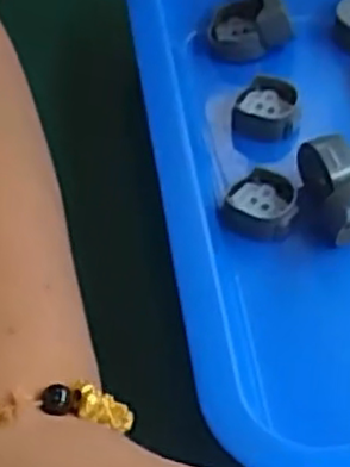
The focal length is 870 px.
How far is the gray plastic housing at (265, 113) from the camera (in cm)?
36.3
